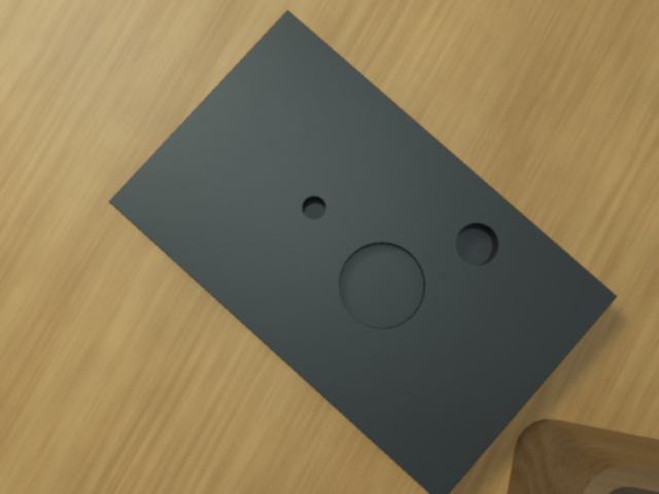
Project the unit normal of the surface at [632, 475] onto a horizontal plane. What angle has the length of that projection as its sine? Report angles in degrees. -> 0 deg.
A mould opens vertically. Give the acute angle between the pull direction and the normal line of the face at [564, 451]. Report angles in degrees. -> 90 deg.
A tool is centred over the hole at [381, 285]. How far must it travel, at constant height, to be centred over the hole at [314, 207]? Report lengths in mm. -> 48 millimetres.
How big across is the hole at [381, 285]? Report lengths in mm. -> 40 millimetres.
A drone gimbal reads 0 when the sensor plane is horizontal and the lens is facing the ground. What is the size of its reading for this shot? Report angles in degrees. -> 4 deg.
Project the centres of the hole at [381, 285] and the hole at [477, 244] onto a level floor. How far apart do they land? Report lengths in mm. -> 48 millimetres.
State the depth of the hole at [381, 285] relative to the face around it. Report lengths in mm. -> 5 millimetres.
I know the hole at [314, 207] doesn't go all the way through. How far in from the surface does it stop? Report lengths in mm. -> 11 millimetres.
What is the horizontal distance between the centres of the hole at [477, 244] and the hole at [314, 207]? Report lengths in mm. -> 78 millimetres.
